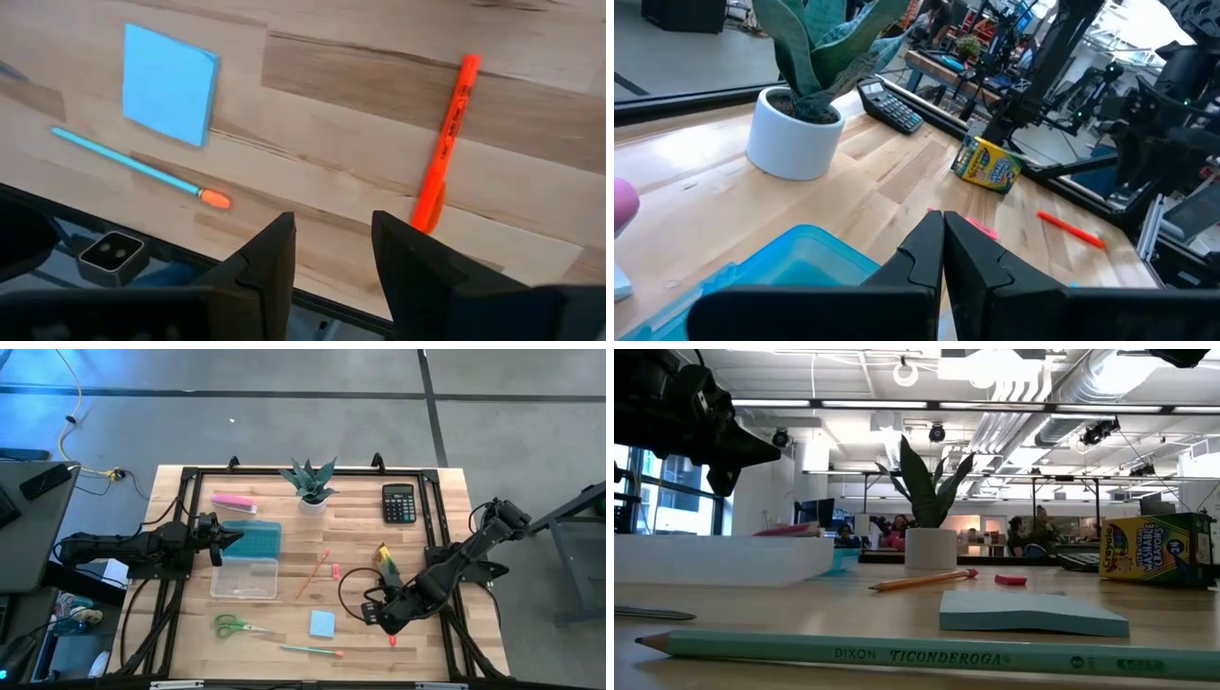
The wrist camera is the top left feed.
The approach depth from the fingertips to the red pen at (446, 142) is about 10.6 centimetres.
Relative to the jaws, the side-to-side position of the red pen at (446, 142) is 8.3 centimetres right.
